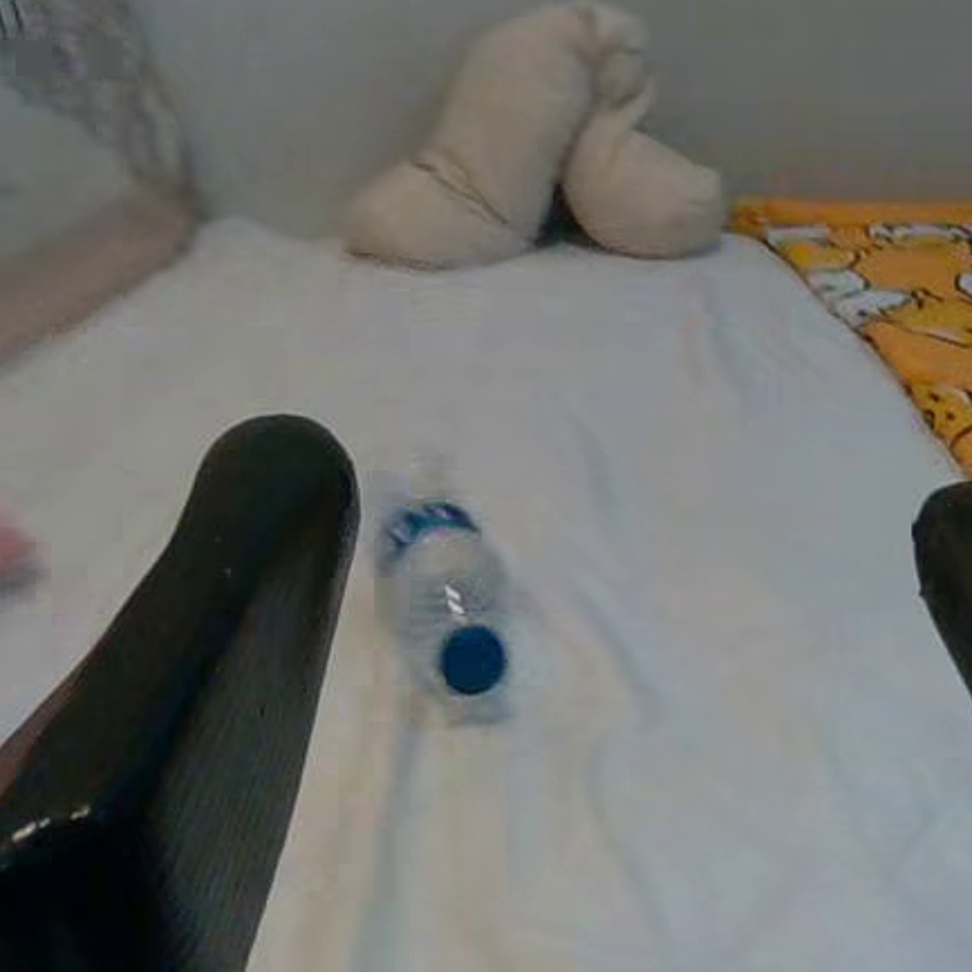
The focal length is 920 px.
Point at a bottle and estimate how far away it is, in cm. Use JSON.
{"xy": [442, 574], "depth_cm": 42.3}
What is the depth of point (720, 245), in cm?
115.1
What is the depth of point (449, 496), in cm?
58.5
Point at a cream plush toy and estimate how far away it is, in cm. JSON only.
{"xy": [549, 97], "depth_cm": 106.3}
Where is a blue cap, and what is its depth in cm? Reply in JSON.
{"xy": [471, 659], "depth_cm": 39.0}
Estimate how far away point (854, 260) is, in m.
1.064
